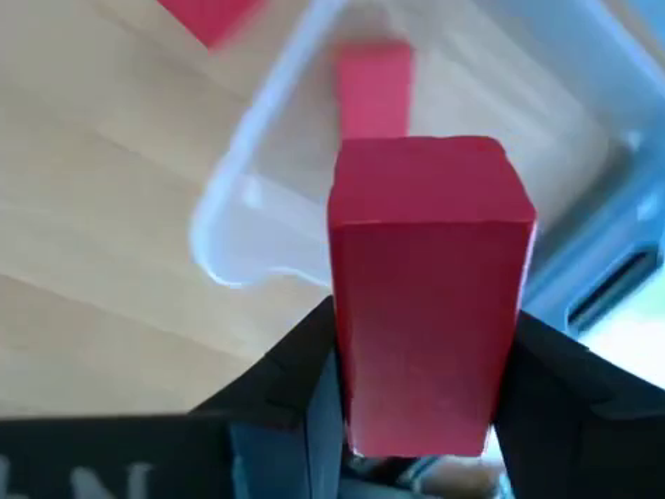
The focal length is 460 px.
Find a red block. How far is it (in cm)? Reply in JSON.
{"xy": [375, 81], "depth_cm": 18.8}
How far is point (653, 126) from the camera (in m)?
0.249
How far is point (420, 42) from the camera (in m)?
0.207
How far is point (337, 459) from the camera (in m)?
0.088
